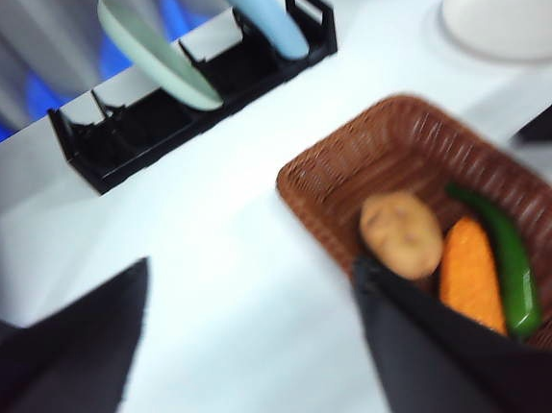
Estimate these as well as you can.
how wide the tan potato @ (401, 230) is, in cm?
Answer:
8.9
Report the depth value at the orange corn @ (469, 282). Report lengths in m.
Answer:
0.375
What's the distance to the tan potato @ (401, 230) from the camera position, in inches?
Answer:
15.8
